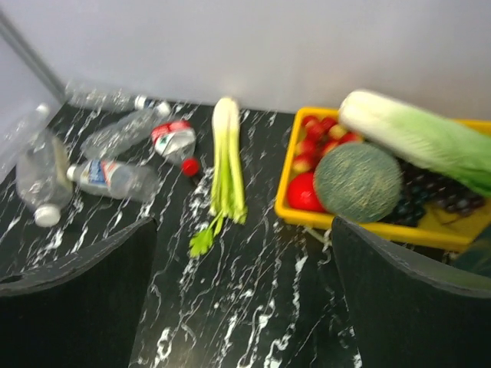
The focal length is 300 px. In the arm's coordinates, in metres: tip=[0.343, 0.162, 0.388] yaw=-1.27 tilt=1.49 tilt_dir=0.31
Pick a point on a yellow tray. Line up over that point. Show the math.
Yellow tray: pixel (450, 237)
Spot straight below the gripper: (287, 340)
Gap right in the image ≈ 0.253 m
Gap up in the image ≈ 0.119 m
Image right, in the arm's axes = (cos(yaw), sin(yaw)) = (cos(-1.27), sin(-1.27)) = (0.296, -0.955)
Image up, in the arm's axes = (-sin(yaw), cos(yaw)) = (0.955, 0.296)
Move = gap right * image right + gap up * image up = 0.253 * (0.296, -0.955) + 0.119 * (0.955, 0.296) = (0.189, -0.206) m
Target = tip + move = (0.343, 0.162) + (0.189, -0.206) = (0.532, -0.044) m
Length of the move = sqrt(0.189^2 + (-0.206)^2) = 0.280 m
Lined up before the move (within 0.02 m)? 0.280 >= 0.02, so no
